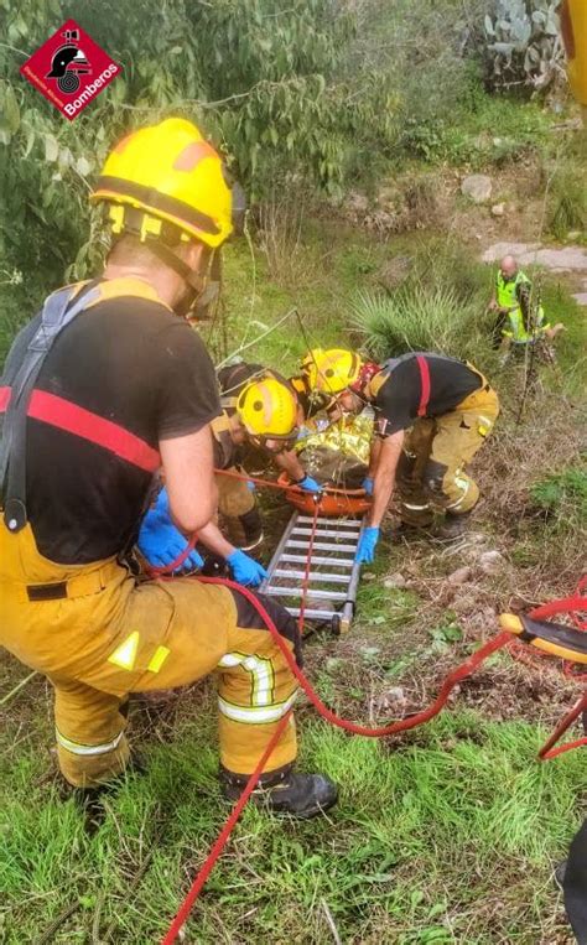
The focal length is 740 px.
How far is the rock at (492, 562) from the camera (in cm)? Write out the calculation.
Opposite edges: (477, 562), (504, 562)
True size ~ 14.3 cm
Size in pixels = 504 - 477 = 27 px
Depth = focal length * true size / size in pixels = 740 * 14.3 / 27 = 391.9 cm
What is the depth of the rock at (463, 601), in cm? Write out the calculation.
Opposite edges: (464, 586), (464, 616)
True size ~ 14.4 cm
Size in pixels = 616 - 586 = 30 px
Depth = focal length * true size / size in pixels = 740 * 14.4 / 30 = 355.2 cm
